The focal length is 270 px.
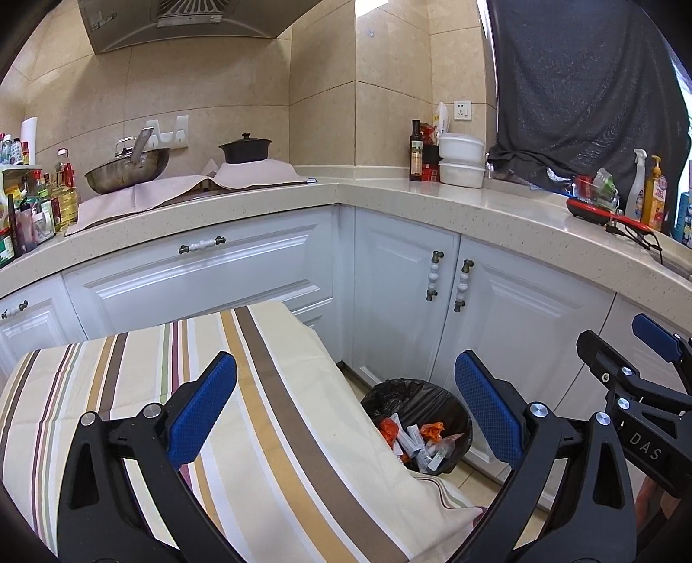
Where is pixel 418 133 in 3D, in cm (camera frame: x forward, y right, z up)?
(84.9, 26.1, 54.0)

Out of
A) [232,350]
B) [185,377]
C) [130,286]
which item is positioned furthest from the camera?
[130,286]

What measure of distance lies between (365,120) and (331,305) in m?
0.664

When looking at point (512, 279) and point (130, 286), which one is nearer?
point (512, 279)

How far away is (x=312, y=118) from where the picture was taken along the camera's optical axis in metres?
0.968

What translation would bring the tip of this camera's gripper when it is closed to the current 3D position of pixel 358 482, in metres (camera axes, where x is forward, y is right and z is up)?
(0.090, 0.012, -0.176)

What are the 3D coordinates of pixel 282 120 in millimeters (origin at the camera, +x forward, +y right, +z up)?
(1103, -314, 775)

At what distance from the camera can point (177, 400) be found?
0.073 m

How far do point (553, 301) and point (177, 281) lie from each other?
81.5cm

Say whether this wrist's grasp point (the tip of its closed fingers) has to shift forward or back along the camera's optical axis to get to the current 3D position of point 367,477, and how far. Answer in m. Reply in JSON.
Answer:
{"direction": "forward", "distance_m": 0.096}

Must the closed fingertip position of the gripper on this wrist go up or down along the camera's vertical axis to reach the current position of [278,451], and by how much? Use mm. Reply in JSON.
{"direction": "down", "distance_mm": 159}

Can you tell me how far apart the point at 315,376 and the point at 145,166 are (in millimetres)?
730

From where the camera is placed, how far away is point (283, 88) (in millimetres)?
1029

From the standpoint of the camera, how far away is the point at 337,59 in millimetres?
750

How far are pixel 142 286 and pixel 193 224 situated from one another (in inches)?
7.89

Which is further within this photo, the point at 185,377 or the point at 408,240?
the point at 408,240

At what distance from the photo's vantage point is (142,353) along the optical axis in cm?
37.6

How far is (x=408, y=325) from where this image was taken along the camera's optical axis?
708mm

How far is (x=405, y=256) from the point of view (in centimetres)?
65.5

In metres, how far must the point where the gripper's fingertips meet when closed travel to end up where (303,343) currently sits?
0.326

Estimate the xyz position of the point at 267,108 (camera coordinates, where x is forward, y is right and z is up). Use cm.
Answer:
(102.7, -37.6, 81.0)

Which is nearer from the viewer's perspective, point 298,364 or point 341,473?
point 341,473

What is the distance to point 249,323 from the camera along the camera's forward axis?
1.605 ft

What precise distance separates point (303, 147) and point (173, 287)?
83.4 centimetres

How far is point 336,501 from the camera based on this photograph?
0.654 feet

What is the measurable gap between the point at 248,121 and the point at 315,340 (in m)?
1.069

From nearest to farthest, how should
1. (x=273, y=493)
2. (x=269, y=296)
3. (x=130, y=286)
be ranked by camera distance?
(x=273, y=493)
(x=130, y=286)
(x=269, y=296)
